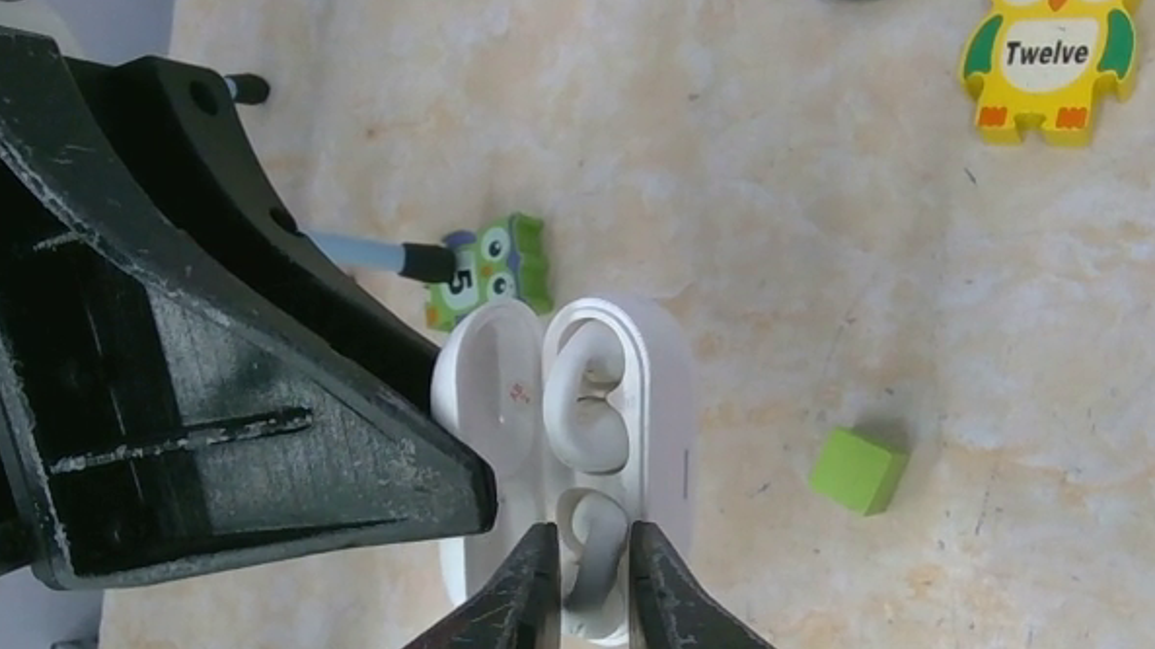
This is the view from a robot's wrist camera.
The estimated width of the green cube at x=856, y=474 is 0.029 metres.
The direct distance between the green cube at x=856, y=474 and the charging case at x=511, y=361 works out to 0.191 metres.
